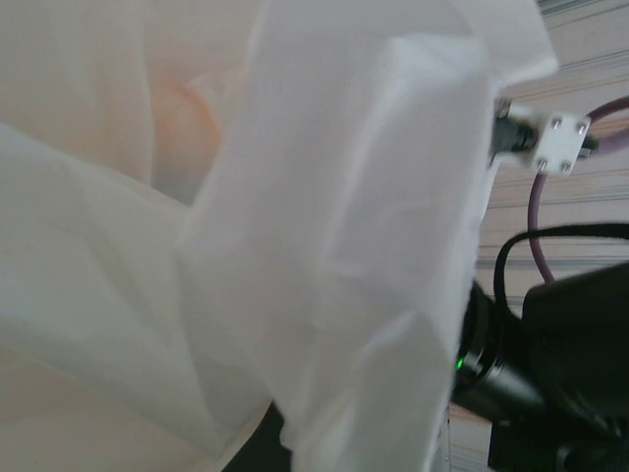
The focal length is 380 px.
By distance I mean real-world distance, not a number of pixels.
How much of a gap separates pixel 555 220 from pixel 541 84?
245 mm

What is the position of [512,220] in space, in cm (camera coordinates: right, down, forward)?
(37.5, -2.4, 70.8)

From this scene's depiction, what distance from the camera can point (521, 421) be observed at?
17.2 centimetres

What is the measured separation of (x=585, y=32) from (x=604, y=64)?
6.4 centimetres

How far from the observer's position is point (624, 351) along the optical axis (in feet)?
0.443

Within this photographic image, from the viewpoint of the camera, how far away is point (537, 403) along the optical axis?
16.2cm

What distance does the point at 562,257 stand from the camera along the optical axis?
66.3cm

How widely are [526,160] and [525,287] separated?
25.84 inches

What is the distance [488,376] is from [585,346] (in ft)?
0.122

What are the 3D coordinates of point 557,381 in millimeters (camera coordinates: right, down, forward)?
(99, 59, 152)

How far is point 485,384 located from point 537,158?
0.307 feet

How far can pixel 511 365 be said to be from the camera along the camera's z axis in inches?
6.24

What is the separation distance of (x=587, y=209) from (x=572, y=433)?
61.2 centimetres

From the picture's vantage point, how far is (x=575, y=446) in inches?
6.33

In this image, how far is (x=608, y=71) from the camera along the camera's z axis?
621mm

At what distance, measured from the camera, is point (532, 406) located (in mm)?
164

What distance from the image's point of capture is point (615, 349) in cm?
13.7

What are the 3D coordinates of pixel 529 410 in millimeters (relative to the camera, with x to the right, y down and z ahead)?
(95, 77, 165)
